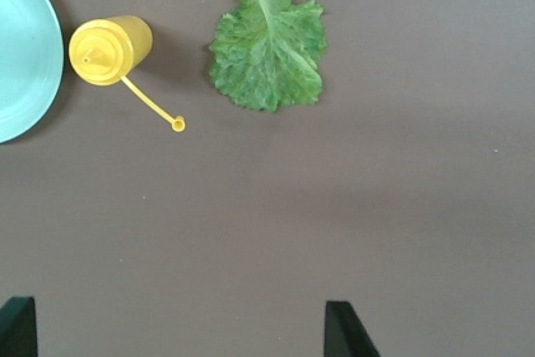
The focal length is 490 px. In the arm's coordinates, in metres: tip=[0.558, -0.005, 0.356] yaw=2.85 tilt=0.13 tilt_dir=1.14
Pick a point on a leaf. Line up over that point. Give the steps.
Leaf: at (269, 46)
Spot straight below the gripper: (209, 105)
Offset right in the picture ≈ 0.060 m
Offset up in the picture ≈ 0.062 m
Picture right, in the arm's axes = (cos(yaw), sin(yaw)) = (cos(2.85), sin(2.85)) = (-0.958, 0.287)
Picture up, in the arm's axes = (-sin(yaw), cos(yaw)) = (-0.287, -0.958)
Move = offset right × picture right + offset up × picture up = 0.060 × (-0.958, 0.287) + 0.062 × (-0.287, -0.958) = (-0.075, -0.042) m
Target = tip + move = (0.558, -0.005) + (-0.075, -0.042) = (0.483, -0.047) m
Length of the move = √((-0.075)² + (-0.042)²) = 0.086 m
Already lined up (within 0.02 m)? 0.086 ≥ 0.02, so no
